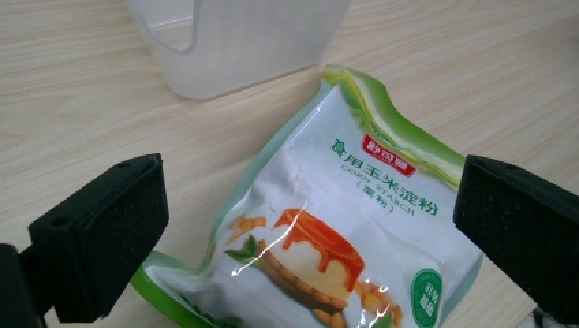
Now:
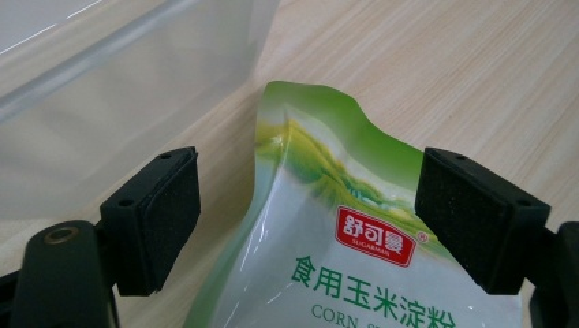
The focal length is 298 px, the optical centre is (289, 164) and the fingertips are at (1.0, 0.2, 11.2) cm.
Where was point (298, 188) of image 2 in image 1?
[343, 103]
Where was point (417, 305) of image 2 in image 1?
[412, 194]
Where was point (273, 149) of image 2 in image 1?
[332, 80]
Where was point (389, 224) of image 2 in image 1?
[399, 156]
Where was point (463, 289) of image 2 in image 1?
[448, 198]
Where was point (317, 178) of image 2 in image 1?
[355, 107]
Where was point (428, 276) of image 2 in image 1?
[423, 185]
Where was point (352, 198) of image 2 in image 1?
[375, 135]
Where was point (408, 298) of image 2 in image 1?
[407, 189]
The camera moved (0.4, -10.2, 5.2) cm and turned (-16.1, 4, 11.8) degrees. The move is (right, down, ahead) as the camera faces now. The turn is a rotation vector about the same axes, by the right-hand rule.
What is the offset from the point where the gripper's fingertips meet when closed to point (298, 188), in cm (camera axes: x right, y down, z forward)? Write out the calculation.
Same point in image 1: (343, 103)
Lens distortion: small
Without the rotation = (343, 103) rotated by (16.1, -4, -11.8) degrees = (302, 0)
Disparity in y = 0 - 188 = -188 px
Pixels from centre = 0 - 164 = -164 px
Depth = (focal length * move down - pixels from centre * move ahead) / disparity = (298 * (-10.2) - (-164) * 5.2) / (-188) = (-3039.6 - (-852.8)) / (-188) = -2186.8 / (-188) = 11.6 cm
Right of the camera = (x - centre x) * depth / focal length = (298 - 289) * 11.6 / 298 = 0.4 cm
Down from the camera = (y - centre y) * depth / focal length = (188 - 164) * 11.6 / 298 = 0.9 cm
Offset = (right, down, depth) - fingertips = (0.4, 0.9, 11.6) - (1.0, 0.2, 11.2) = (-0.6, 0.7, 0.4) cm
Between the fingers? yes
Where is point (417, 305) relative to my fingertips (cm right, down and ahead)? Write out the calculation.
Same point in image 1: (412, 194)
Lens distortion: small
Without the rotation = (412, 194) rotated by (16.1, -4, -11.8) degrees = (386, 87)
Disparity in y = 87 - 305 = -218 px
Pixels from centre = 87 - 164 = -77 px
Depth = (focal length * move down - pixels from centre * move ahead) / disparity = (298 * (-10.2) - (-77) * 5.2) / (-218) = (-3039.6 - (-400.4)) / (-218) = -2639.2 / (-218) = 12.1 cm
Right of the camera = (x - centre x) * depth / focal length = (417 - 289) * 12.1 / 298 = 5.2 cm
Down from the camera = (y - centre y) * depth / focal length = (305 - 164) * 12.1 / 298 = 5.7 cm
Offset = (right, down, depth) - fingertips = (5.2, 5.7, 12.1) - (1.0, 0.2, 11.2) = (4.2, 5.5, 0.9) cm
Between the fingers? no
